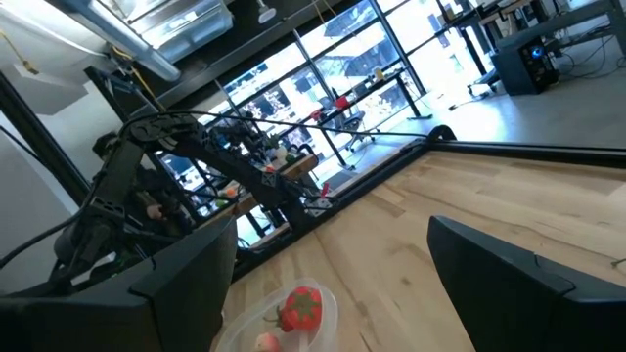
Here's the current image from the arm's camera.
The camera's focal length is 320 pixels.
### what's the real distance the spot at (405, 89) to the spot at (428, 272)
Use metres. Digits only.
4.15

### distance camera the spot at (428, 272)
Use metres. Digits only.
0.40

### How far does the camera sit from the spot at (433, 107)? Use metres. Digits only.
4.22

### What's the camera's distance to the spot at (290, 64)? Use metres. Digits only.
4.09

